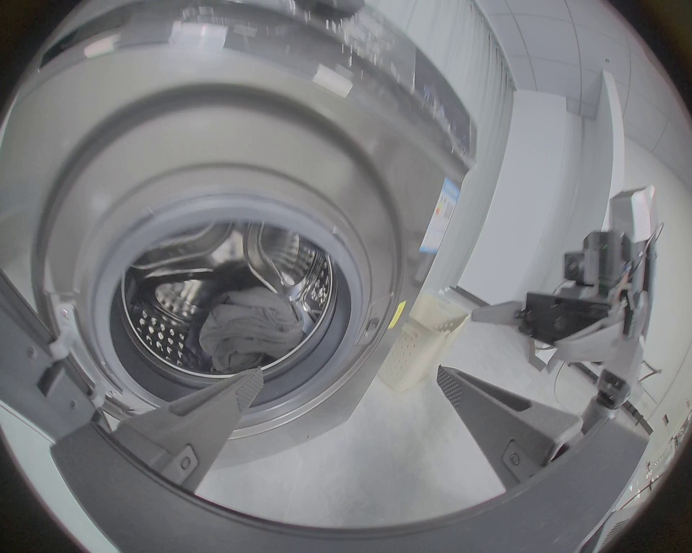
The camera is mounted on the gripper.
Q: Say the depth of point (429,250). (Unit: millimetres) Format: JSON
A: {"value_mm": 282}
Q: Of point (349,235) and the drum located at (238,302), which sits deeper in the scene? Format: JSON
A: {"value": "drum located at (238,302)"}
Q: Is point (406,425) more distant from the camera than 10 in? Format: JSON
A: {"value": true}
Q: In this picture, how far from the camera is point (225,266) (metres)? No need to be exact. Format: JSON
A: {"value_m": 0.39}
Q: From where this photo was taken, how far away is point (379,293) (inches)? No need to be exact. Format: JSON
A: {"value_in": 11}
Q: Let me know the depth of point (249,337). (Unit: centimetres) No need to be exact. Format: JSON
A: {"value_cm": 29}
